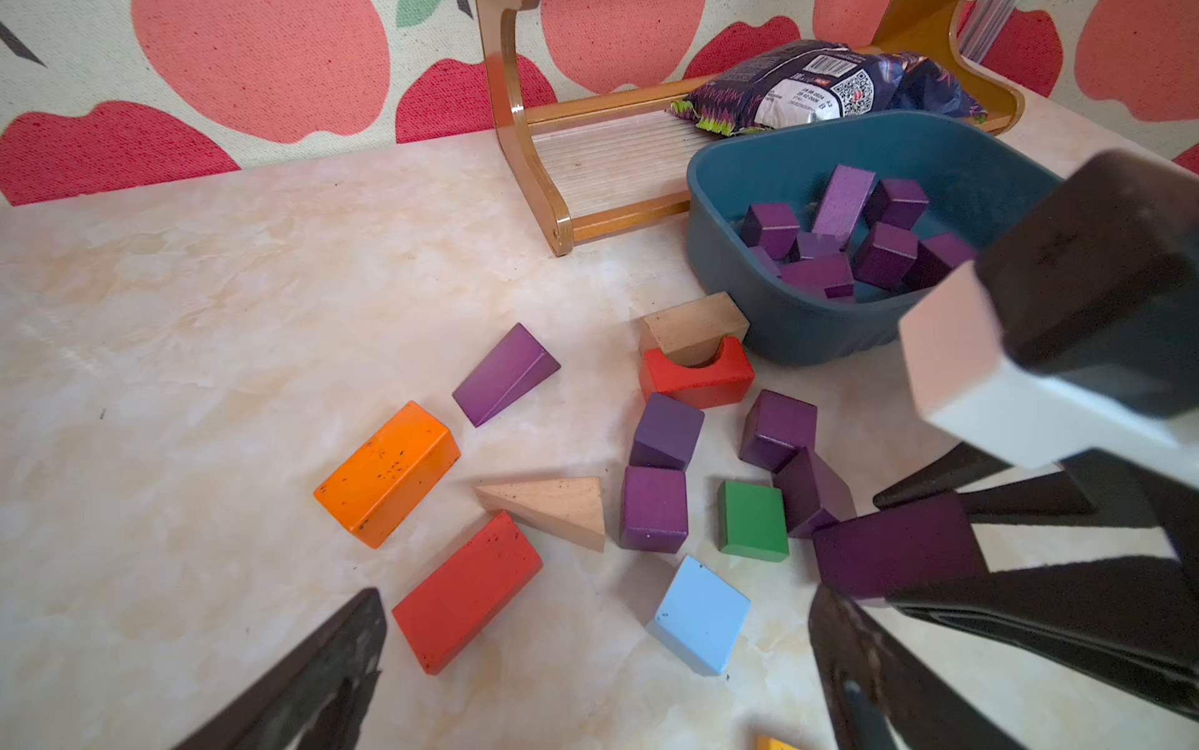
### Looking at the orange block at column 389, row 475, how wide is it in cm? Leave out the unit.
3.8

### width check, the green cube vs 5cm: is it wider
nope

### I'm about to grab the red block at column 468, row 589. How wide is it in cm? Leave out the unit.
3.1

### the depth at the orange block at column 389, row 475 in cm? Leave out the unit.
19.8

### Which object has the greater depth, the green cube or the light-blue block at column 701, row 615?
green cube

